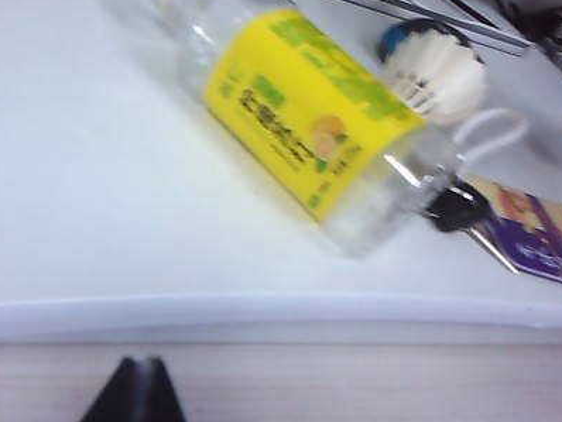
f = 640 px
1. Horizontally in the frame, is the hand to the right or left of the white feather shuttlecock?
left
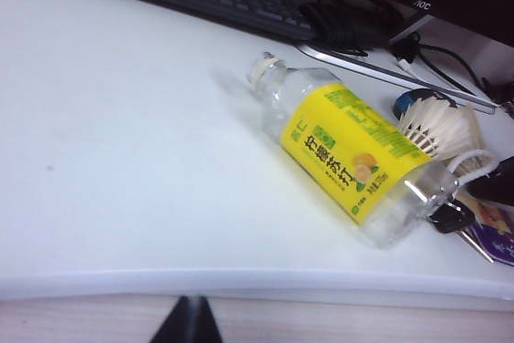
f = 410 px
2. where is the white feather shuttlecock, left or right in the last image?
right
